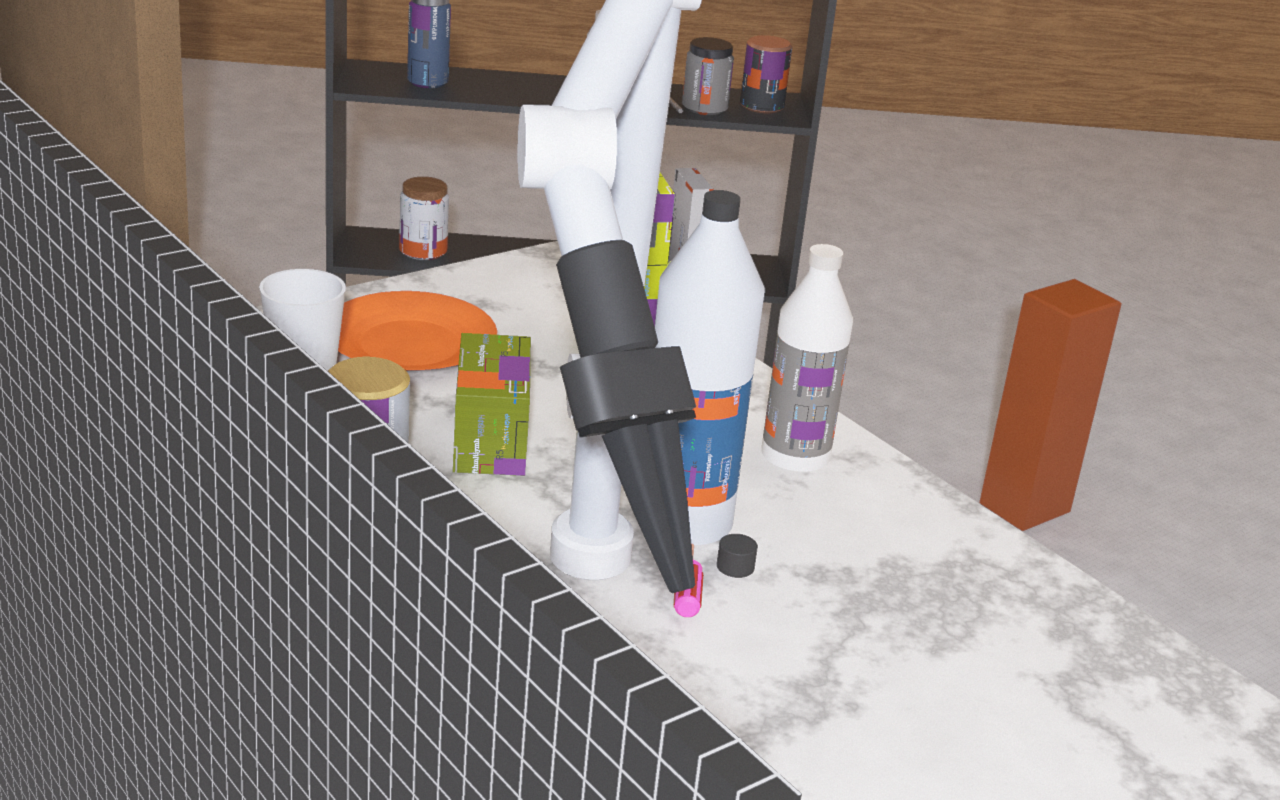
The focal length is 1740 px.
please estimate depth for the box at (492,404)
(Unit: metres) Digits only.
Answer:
1.56
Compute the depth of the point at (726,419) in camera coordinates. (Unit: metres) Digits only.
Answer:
1.47
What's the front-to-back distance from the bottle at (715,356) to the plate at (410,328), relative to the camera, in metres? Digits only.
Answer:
0.40
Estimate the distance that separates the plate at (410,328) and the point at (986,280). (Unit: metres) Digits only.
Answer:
2.26
